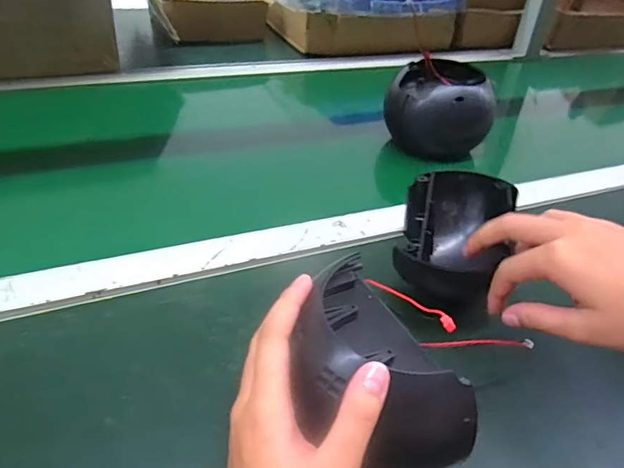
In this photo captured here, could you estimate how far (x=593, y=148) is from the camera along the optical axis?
1.33 m

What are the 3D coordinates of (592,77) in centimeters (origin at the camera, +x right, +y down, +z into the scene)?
(67.9, -37.6, 117.2)

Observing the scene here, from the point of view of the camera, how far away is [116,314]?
36.8 cm

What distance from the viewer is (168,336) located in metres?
0.35

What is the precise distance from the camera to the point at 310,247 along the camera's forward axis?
1.433ft

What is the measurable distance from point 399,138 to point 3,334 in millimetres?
459

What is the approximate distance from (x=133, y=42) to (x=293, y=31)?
0.41 metres

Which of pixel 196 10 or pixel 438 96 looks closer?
pixel 438 96

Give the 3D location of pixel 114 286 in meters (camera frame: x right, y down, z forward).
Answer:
(-0.155, 0.042, 0.387)

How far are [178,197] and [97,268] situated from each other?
49.6cm

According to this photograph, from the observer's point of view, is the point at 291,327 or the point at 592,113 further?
the point at 592,113

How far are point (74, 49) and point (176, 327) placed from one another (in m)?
0.54

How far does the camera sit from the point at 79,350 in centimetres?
33.9

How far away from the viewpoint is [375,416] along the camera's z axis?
8.21 inches

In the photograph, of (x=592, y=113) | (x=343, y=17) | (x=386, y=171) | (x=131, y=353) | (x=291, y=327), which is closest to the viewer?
(x=291, y=327)

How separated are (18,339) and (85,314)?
0.04 m

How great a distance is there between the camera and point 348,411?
20.8 cm

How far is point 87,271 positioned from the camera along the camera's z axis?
1.295 feet

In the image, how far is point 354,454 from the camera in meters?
0.20

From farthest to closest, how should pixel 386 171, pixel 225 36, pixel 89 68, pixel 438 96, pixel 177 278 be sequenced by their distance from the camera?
pixel 225 36, pixel 89 68, pixel 386 171, pixel 438 96, pixel 177 278

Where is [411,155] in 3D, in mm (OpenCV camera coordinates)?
(128, -99, 621)

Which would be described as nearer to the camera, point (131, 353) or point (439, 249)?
point (131, 353)

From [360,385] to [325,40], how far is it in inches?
29.55
